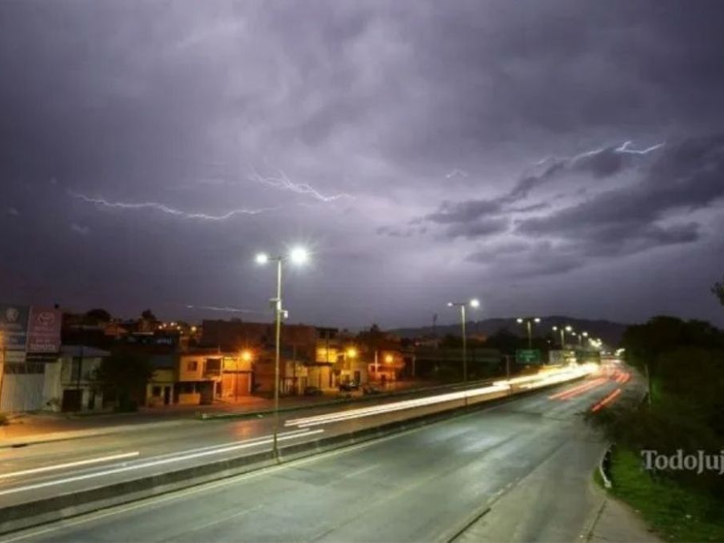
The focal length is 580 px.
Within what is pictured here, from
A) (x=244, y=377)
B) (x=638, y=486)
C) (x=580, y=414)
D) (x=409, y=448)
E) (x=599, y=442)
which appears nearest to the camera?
(x=638, y=486)

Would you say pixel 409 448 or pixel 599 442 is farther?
pixel 599 442

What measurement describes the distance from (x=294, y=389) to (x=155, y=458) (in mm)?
44185

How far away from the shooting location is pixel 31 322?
40172 millimetres

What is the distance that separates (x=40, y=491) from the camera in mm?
17654

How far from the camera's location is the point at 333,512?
1687cm

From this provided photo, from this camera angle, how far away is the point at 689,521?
59.8 feet

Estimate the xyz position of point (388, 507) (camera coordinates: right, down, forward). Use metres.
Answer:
(0.79, 7.18, 17.77)

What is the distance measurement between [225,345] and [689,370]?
48081mm

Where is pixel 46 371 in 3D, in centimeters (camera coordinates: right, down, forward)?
(-2326, 736, 4144)

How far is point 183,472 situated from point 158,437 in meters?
14.1

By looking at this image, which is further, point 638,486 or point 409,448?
point 409,448

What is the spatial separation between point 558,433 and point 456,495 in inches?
852

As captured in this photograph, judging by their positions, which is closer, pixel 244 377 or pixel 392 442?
pixel 392 442

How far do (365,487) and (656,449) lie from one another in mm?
10862

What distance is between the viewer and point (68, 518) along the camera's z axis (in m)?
14.8

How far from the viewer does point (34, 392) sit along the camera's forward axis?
133 feet

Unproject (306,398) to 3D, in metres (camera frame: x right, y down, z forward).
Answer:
(-6.05, 13.82, 62.83)

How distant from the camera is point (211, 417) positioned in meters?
41.4

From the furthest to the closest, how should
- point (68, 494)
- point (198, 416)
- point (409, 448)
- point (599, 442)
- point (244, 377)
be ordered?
point (244, 377)
point (198, 416)
point (599, 442)
point (409, 448)
point (68, 494)

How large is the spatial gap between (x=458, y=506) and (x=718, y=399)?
1425 inches

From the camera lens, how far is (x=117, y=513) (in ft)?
51.3

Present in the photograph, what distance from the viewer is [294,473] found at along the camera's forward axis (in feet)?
72.8
